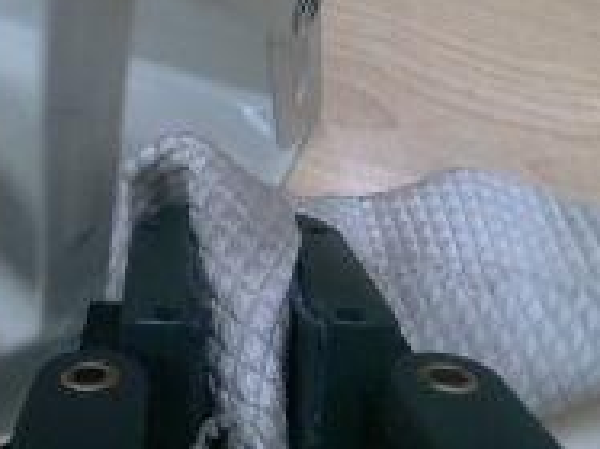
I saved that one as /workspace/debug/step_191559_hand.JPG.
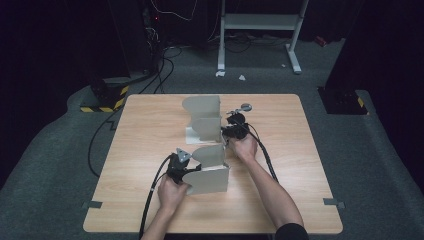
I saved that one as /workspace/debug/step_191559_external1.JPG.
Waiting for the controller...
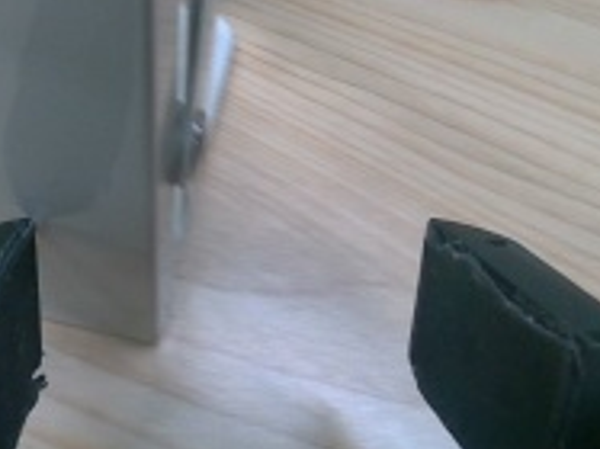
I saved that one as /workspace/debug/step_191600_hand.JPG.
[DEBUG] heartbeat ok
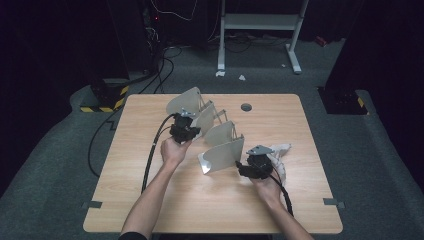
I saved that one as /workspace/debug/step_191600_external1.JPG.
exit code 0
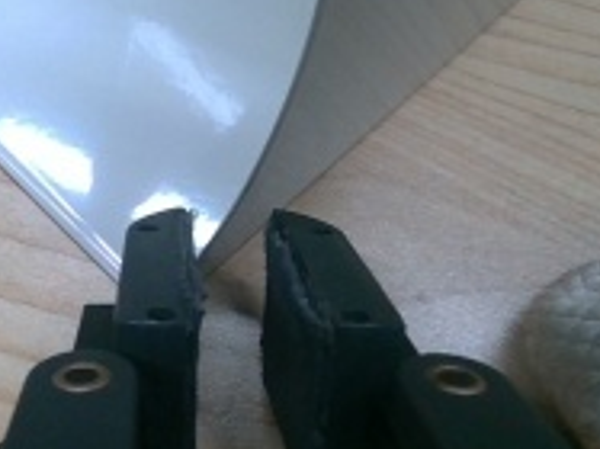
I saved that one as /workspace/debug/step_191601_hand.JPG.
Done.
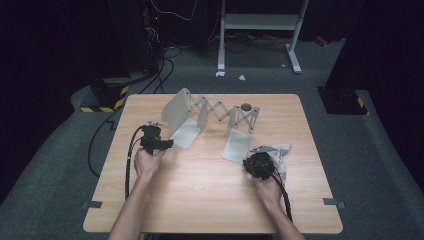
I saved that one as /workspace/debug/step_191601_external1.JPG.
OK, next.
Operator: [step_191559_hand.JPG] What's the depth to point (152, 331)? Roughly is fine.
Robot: 3 in.
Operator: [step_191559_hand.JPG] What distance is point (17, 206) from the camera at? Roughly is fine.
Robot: 6 in.
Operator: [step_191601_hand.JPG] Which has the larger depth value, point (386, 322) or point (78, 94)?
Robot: Point (78, 94).
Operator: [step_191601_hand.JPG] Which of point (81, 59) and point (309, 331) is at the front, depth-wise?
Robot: Point (309, 331).
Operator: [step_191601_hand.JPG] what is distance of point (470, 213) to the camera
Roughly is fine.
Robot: 5 in.
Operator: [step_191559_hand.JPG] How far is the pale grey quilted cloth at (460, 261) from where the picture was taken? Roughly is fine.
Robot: 4 in.
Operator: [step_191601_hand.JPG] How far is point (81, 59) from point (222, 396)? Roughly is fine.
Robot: 3 in.
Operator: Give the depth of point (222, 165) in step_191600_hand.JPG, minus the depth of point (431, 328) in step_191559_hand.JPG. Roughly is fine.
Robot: 2 in.
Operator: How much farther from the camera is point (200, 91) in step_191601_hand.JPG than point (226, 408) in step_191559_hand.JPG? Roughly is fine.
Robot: 2 in.
